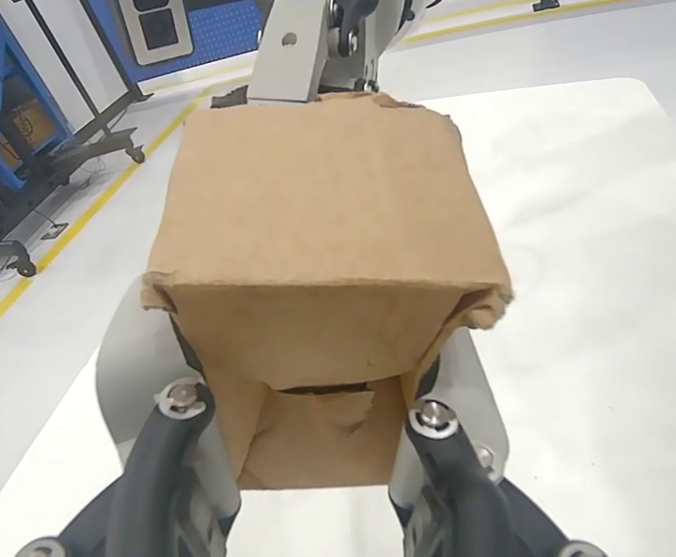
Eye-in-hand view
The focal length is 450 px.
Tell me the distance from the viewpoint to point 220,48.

3183 millimetres

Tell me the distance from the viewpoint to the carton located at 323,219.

85 millimetres

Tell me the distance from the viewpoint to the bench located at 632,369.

315 millimetres

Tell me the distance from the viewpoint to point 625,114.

569 millimetres

